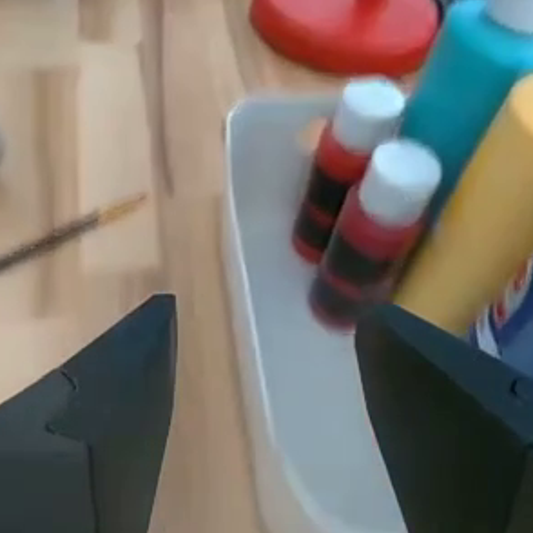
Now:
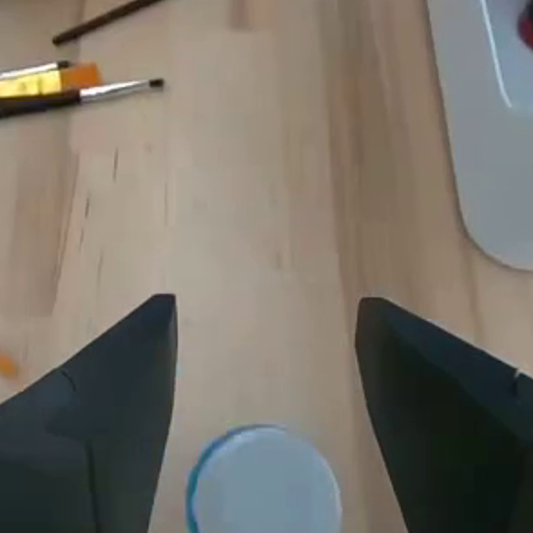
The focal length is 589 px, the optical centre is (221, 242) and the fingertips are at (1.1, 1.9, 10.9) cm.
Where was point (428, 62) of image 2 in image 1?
[227, 347]
